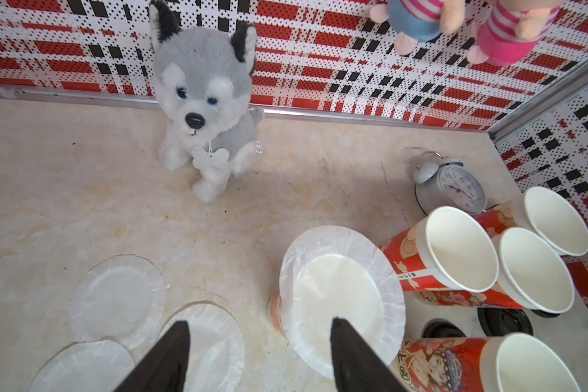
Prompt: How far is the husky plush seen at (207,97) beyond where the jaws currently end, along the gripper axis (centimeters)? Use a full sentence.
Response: The husky plush seen at (207,97) lies ahead of the gripper tips, along the gripper axis, by 22.3cm.

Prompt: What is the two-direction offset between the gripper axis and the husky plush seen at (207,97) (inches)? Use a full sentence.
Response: The alignment correction needed for the husky plush seen at (207,97) in the tool frame is 2.3in to the left and 2.5in up.

